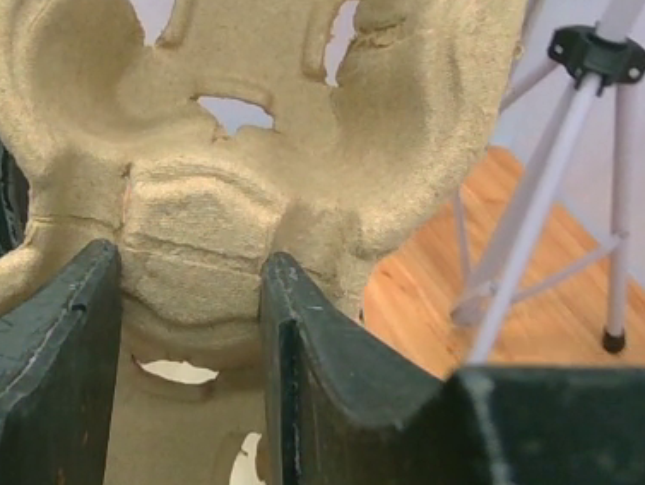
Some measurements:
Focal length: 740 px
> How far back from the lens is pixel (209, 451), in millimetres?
181 millimeters
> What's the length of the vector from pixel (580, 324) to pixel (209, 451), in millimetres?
628 millimeters
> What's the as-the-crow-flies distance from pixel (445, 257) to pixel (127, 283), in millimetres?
646 millimeters
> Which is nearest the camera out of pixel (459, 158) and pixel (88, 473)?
Pixel (88, 473)
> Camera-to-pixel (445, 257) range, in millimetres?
772 millimeters
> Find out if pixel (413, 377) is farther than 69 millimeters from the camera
Yes
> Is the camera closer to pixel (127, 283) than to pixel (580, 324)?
Yes
